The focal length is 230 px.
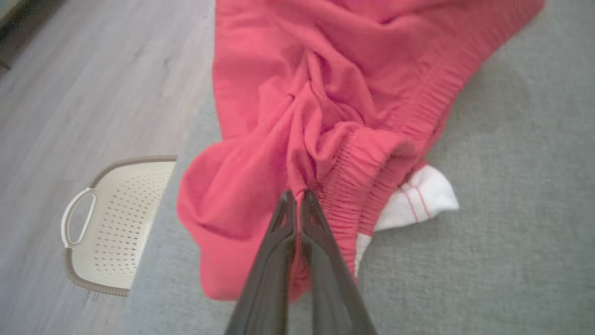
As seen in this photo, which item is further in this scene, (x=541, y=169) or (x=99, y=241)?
(x=99, y=241)

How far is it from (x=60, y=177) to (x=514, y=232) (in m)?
1.088

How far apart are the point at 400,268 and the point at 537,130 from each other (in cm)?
10.1

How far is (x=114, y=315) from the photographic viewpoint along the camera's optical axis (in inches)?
20.46

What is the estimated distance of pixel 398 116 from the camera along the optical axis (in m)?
0.116

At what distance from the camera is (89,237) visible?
433 mm

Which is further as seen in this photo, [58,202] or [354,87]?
[58,202]

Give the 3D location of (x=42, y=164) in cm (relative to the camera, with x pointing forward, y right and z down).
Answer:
(76.3, -90.9, -4.8)

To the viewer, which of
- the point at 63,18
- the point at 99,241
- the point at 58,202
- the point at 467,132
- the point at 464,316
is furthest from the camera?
the point at 63,18

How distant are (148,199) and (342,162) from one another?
589mm

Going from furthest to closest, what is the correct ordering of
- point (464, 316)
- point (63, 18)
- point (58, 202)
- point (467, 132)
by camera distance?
point (63, 18) → point (58, 202) → point (467, 132) → point (464, 316)

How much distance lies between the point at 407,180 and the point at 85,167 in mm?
966

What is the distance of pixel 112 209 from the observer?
1.581 ft

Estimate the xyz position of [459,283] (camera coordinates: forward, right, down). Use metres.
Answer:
(0.096, 0.070, 0.046)

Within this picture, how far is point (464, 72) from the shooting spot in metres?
0.111

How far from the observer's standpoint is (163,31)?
3.040 ft

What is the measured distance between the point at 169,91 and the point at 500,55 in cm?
88.9

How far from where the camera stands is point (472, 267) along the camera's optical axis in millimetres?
97

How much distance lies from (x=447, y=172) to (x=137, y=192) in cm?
60.1

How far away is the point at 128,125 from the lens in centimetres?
75.5

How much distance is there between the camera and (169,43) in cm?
88.6

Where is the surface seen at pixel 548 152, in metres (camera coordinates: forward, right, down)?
(0.106, 0.125, -0.012)

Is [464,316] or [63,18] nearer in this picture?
[464,316]
